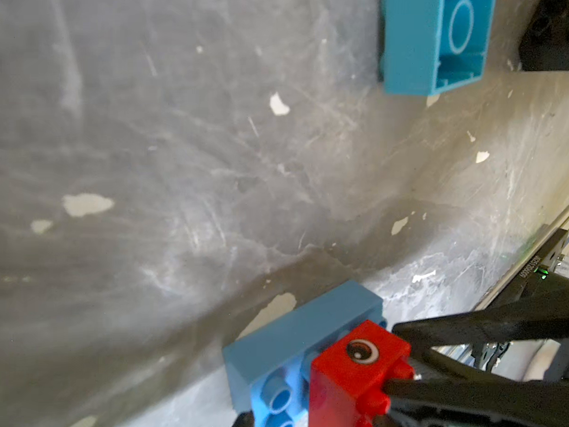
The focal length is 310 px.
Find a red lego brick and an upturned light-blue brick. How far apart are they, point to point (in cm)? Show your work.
Red lego brick: at (352, 395), depth ≈ 9.4 cm
Upturned light-blue brick: at (433, 38), depth ≈ 9.0 cm
Offset in the image plane ≈ 10.1 cm
Depth offset = 9.4 - 9.0 = 0.4 cm
Distance = sqrt(offset in the image plane^2 + depth offset^2) = sqrt(10.1^2 + 0.4^2) = 10.1 cm
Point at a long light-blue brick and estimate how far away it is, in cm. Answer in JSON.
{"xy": [293, 341], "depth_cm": 10.9}
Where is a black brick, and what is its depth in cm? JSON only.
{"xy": [559, 28], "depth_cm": 16.0}
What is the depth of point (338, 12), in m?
0.092
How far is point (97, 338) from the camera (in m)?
0.080
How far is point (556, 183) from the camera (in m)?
0.312
